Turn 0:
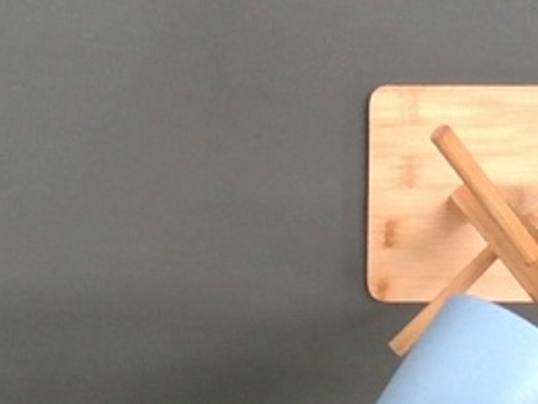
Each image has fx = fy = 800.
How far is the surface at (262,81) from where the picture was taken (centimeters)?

58.0 cm

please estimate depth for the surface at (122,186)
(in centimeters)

60.1 cm

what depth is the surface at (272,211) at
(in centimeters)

59.7 cm

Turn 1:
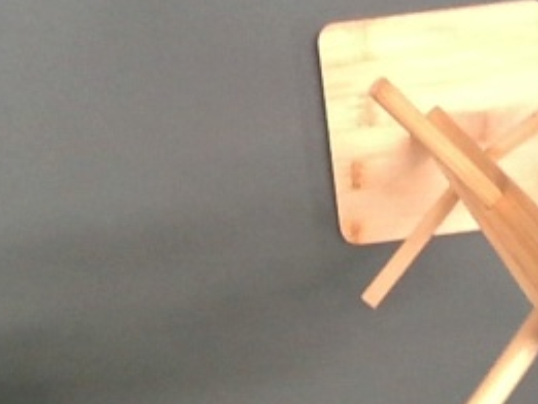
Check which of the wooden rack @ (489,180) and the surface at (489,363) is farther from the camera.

The surface at (489,363)

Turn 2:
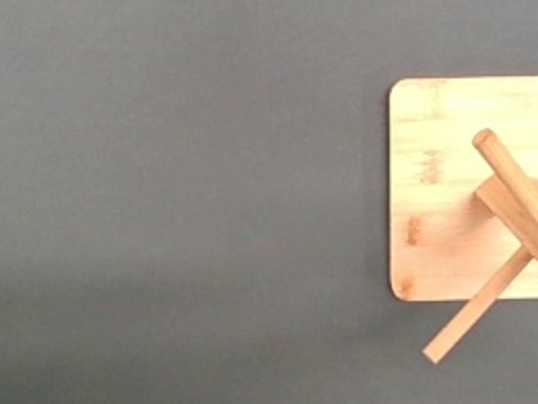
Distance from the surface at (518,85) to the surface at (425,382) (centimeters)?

23.0 cm

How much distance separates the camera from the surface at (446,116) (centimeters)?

55.0 cm

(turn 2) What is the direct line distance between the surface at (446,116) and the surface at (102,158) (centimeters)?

24.6 cm

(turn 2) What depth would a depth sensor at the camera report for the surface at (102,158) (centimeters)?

58.0 cm

